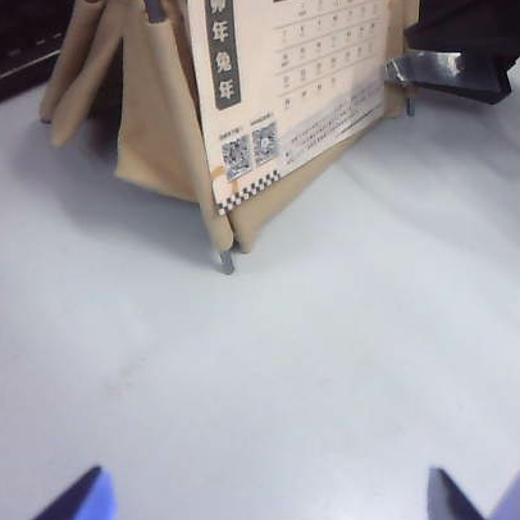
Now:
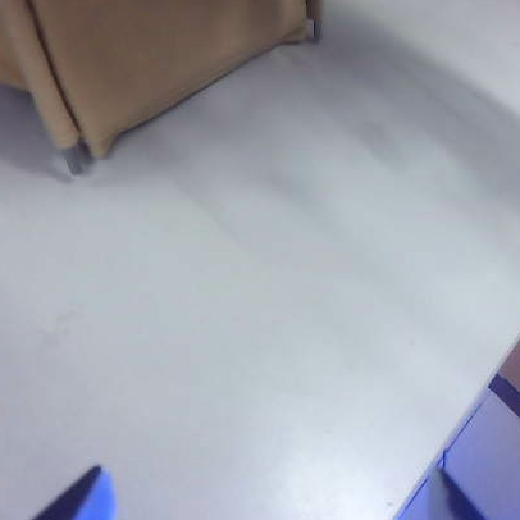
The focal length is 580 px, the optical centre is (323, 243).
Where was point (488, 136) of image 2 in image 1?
out of view
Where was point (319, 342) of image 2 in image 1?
[372, 396]
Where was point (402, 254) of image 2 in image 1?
[453, 311]
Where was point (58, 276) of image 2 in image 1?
[131, 322]
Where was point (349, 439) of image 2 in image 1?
[400, 496]
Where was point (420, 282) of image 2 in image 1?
[471, 340]
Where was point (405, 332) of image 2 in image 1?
[456, 390]
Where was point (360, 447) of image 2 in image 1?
[411, 504]
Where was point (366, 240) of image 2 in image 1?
[418, 296]
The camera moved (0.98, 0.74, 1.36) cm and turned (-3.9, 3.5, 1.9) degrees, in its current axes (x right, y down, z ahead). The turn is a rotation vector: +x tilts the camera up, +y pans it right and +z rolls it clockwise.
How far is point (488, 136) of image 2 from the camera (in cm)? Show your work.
In image 1: out of view, so can't triangulate
Depth by eye ≈ 37.5 cm
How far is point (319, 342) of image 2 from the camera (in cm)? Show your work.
In image 1: (372, 396)
Lens distortion: small
Without the rotation = (372, 396) rotated by (3.9, -3.5, -1.9) degrees = (340, 353)
Shift in x = 340 − 319 = 21 px
Pixels from centre = 340 − 323 = 17 px
Depth = (focal length × move right − pixels from centre × move ahead) ÷ shift = (580 × 0.98 − 17 × 1.36) ÷ 21 = (568.4 − 23.12) ÷ 21 = 545.28 ÷ 21 = 26.0 cm
